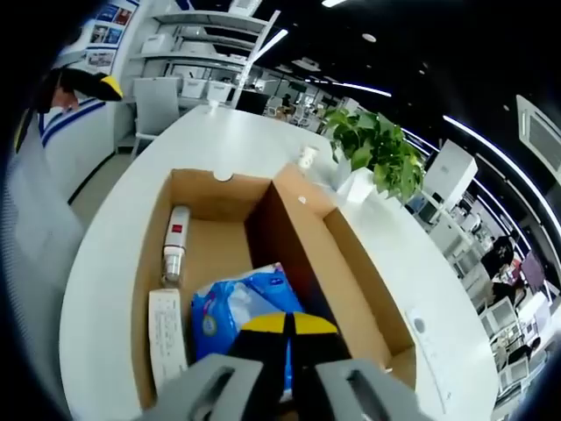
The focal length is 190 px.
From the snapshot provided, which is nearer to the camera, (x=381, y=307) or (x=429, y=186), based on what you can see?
(x=381, y=307)

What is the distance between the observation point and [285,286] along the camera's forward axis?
0.15 meters

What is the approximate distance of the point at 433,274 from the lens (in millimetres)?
477

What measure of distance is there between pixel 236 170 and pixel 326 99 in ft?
21.37

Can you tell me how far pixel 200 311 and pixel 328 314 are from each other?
0.361 ft

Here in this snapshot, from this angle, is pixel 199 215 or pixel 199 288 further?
pixel 199 215

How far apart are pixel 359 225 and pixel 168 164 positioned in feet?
1.71

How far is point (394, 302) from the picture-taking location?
230mm

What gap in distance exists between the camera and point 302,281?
0.18m

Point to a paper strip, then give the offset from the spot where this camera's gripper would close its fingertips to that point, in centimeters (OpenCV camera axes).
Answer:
(166, 338), offset (-9.9, 2.5, -3.5)

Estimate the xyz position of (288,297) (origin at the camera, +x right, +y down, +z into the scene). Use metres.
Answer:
(0.000, 0.057, 0.139)

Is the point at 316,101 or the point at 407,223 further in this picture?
the point at 316,101

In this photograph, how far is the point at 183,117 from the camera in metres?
0.68

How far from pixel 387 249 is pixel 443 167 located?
5.64 m

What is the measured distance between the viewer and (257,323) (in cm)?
9.1

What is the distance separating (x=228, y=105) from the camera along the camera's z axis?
5.288 feet

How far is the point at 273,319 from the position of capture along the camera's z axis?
0.316 ft

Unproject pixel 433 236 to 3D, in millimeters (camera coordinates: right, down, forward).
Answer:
(2306, 166, 2284)

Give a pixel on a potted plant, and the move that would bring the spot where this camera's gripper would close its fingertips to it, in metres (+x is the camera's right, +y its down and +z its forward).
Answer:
(372, 153), offset (0.221, -0.254, 0.318)

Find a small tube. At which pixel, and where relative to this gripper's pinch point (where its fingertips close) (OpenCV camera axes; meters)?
(175, 241), offset (-0.149, -0.036, 0.067)
